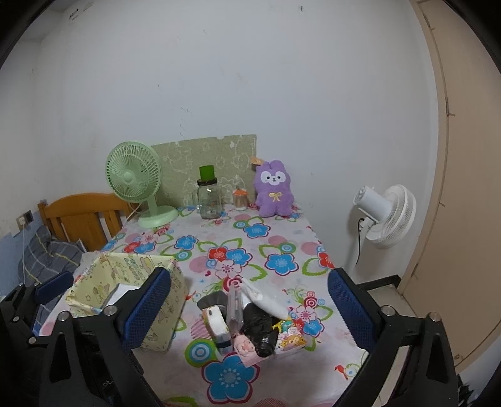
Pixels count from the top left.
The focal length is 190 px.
Q1. Is the purple plush rabbit narrower than 23 cm or not? Return a boolean.
A1. True

Q2. Relative to the white fan, is the purple plush rabbit on the left or the right in the image?
A2. left

